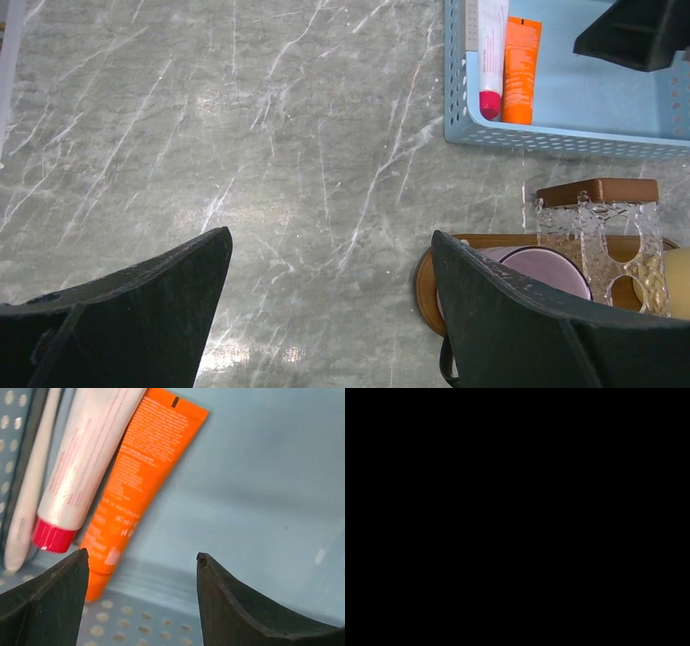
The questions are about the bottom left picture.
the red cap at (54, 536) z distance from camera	0.224 m
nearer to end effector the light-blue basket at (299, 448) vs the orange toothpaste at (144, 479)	the orange toothpaste
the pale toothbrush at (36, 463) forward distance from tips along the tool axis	0.088 m
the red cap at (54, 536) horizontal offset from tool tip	left 0.061 m
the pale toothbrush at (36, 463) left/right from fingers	left 0.072 m
